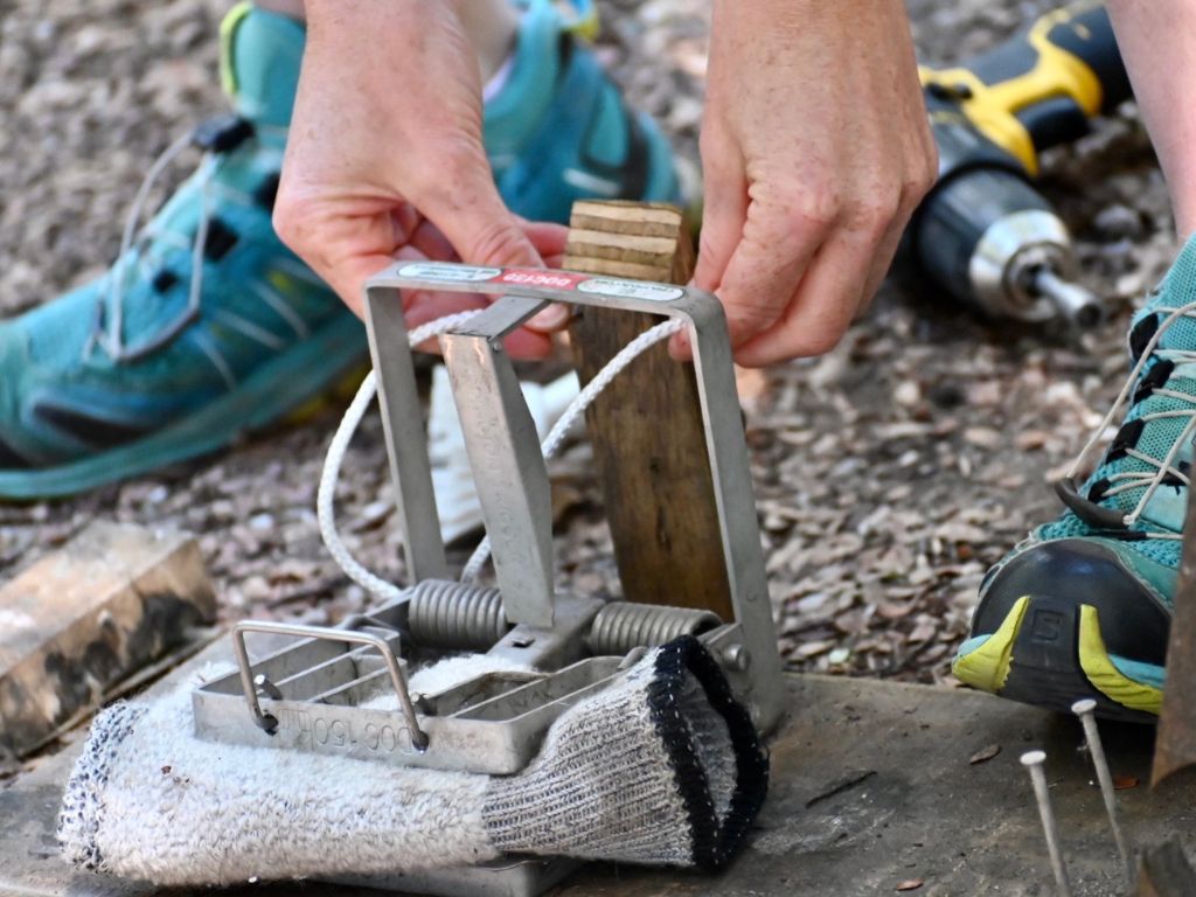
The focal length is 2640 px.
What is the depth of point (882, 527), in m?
1.25
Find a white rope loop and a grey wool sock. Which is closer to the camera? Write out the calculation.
White rope loop: at (546, 446), depth ≈ 99.1 cm
Grey wool sock: at (422, 818), depth ≈ 87.6 cm
Depths: 87.6 < 99.1
Closer: grey wool sock
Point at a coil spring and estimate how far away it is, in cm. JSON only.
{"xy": [645, 626], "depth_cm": 95.6}
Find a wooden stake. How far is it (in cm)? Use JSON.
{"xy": [647, 416], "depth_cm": 102.8}
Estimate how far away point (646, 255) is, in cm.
100.3
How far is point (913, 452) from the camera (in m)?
1.32
